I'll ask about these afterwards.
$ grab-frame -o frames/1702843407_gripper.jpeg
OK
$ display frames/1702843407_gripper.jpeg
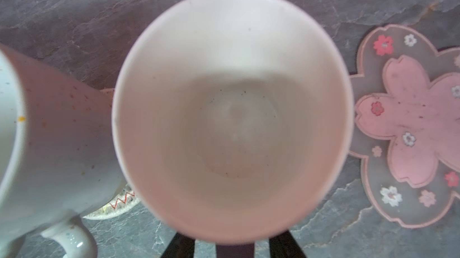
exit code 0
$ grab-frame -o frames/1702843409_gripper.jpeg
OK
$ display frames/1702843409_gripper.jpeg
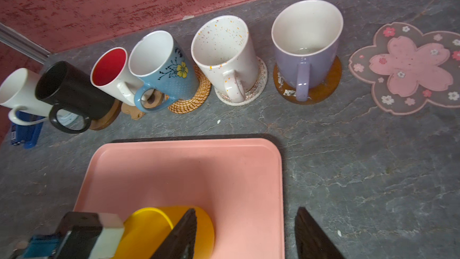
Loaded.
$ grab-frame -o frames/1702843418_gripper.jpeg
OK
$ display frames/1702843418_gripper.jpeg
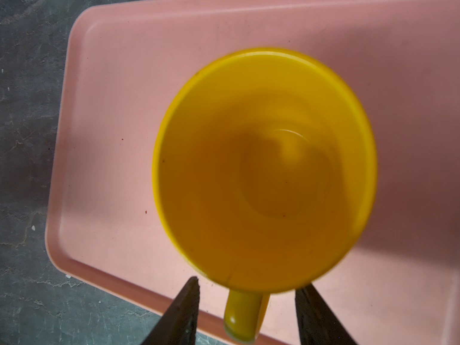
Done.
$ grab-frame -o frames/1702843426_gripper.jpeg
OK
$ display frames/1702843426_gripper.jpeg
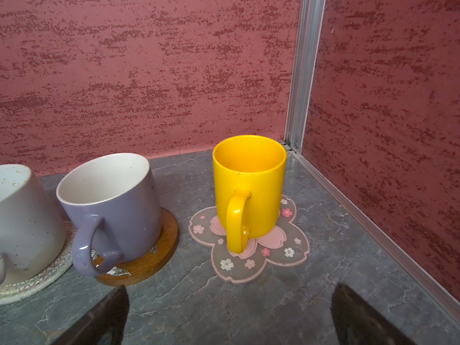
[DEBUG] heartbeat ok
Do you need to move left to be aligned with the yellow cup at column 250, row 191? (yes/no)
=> no
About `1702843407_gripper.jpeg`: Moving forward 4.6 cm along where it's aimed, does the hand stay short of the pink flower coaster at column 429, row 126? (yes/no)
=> yes
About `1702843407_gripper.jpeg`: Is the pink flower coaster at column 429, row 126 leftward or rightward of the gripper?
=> right
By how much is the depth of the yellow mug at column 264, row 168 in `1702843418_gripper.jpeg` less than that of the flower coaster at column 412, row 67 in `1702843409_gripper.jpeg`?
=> 10.2 cm
